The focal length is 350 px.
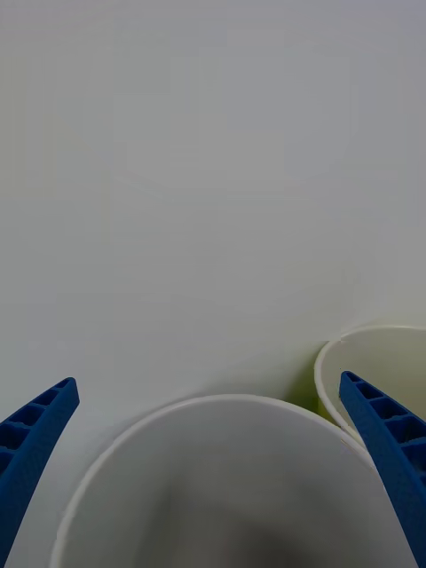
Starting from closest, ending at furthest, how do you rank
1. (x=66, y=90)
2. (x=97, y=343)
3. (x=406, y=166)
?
(x=66, y=90) < (x=97, y=343) < (x=406, y=166)

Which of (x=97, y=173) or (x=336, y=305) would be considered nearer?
(x=97, y=173)

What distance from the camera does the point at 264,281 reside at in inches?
11.65

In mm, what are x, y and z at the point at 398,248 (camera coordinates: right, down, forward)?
(198, -40, 369)

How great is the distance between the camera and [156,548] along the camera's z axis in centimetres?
30.0

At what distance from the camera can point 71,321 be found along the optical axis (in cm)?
22.6

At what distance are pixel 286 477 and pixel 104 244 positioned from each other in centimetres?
24.3

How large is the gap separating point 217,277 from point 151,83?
0.14 m

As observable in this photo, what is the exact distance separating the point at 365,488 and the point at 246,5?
0.34 metres

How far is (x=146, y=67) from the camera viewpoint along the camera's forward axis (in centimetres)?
21.5

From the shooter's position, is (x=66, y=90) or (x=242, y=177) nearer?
(x=66, y=90)

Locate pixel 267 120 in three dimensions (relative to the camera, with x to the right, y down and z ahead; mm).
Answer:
(42, -125, 262)

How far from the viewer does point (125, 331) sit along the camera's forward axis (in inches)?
9.74

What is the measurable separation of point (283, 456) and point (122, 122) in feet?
0.92

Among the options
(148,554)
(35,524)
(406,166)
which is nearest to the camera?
(35,524)

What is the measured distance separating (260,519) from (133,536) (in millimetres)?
119

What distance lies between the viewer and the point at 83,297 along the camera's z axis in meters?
0.23

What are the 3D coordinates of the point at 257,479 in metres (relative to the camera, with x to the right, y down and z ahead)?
(0.041, 0.173, 0.309)

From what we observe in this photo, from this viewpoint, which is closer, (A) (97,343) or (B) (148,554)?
(A) (97,343)

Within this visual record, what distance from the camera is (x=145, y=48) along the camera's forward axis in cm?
21.2

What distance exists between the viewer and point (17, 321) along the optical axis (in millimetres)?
211

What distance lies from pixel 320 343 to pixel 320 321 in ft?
0.09

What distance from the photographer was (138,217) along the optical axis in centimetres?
23.2
